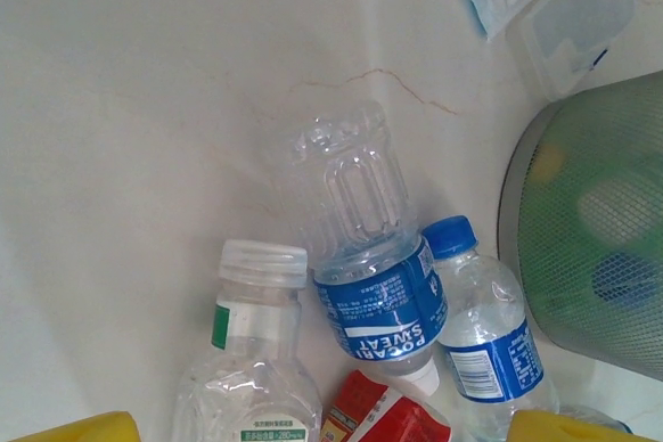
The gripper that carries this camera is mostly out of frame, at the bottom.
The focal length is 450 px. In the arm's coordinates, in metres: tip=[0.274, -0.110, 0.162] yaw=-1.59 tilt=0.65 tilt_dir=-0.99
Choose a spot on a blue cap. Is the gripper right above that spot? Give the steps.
Blue cap: pixel (449, 237)
Spot straight below the gripper: (162, 317)
Offset right in the image ≈ 0.159 m
Offset up in the image ≈ 0.035 m
Image right, in the arm's axes = (cos(yaw), sin(yaw)) = (cos(-1.59), sin(-1.59)) = (-0.019, -1.000)
Image up, in the arm's axes = (-sin(yaw), cos(yaw)) = (1.000, -0.019)
Move = offset right · image right + offset up · image up = 0.159 · (-0.019, -1.000) + 0.035 · (1.000, -0.019) = (0.032, -0.160) m
Goal = tip + move = (0.274, -0.110) + (0.032, -0.160) = (0.306, -0.270) m
Length of the move = √(0.032² + (-0.160)²) = 0.163 m
Lined up (within 0.02 m)? 0.163 ≥ 0.02, so no
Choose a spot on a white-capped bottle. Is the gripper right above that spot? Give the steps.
White-capped bottle: pixel (247, 408)
Spot straight below the gripper: (162, 317)
Offset right in the image ≈ 0.022 m
Offset up in the image ≈ -0.033 m
Image right, in the arm's axes = (cos(yaw), sin(yaw)) = (cos(-1.59), sin(-1.59)) = (-0.019, -1.000)
Image up, in the arm's axes = (-sin(yaw), cos(yaw)) = (1.000, -0.019)
Move = offset right · image right + offset up · image up = 0.022 · (-0.019, -1.000) + (-0.033) · (1.000, -0.019) = (-0.033, -0.021) m
Goal = tip + move = (0.274, -0.110) + (-0.033, -0.021) = (0.241, -0.131) m
Length of the move = √((-0.033)² + (-0.021)²) = 0.039 m
Lined up (within 0.02 m)? 0.039 ≥ 0.02, so no
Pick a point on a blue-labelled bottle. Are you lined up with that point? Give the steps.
Blue-labelled bottle: pixel (492, 357)
Spot straight below the gripper: (162, 317)
Offset right in the image ≈ 0.177 m
Offset up in the image ≈ -0.036 m
Image right, in the arm's axes = (cos(yaw), sin(yaw)) = (cos(-1.59), sin(-1.59)) = (-0.019, -1.000)
Image up, in the arm's axes = (-sin(yaw), cos(yaw)) = (1.000, -0.019)
Move = offset right · image right + offset up · image up = 0.177 · (-0.019, -1.000) + (-0.036) · (1.000, -0.019) = (-0.039, -0.176) m
Goal = tip + move = (0.274, -0.110) + (-0.039, -0.176) = (0.235, -0.286) m
Length of the move = √((-0.039)² + (-0.176)²) = 0.180 m
Lined up (within 0.02 m)? 0.180 ≥ 0.02, so no
